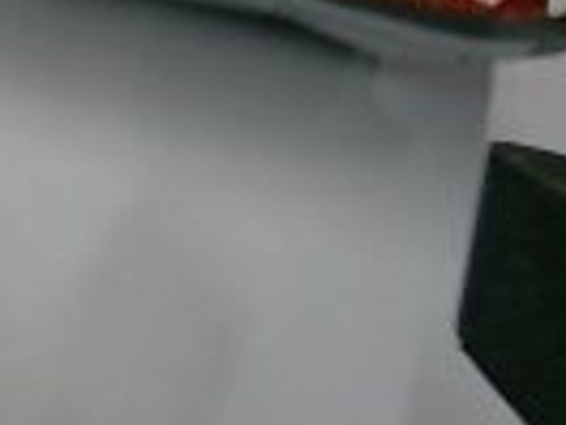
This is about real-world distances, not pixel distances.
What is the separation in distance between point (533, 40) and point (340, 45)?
42 mm

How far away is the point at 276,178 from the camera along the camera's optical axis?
0.560ft

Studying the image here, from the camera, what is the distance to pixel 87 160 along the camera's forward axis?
0.158m

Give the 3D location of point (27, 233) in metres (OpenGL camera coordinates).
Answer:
(-0.041, -0.003, -0.147)

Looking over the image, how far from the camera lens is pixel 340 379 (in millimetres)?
153

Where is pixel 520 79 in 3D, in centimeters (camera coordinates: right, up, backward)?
(4.7, 2.7, -20.7)

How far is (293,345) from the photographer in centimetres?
15.3

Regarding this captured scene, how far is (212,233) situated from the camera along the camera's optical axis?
159 millimetres

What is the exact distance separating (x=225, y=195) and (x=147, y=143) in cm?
1.6

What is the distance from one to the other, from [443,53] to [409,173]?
23 millimetres

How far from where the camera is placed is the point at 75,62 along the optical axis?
169mm

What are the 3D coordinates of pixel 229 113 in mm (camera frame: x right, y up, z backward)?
(-10, 18, -175)

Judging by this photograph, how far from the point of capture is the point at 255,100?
179 mm

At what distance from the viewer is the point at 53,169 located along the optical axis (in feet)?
0.509

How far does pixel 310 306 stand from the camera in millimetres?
159

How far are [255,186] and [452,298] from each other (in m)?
0.039

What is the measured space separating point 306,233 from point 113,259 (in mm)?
35
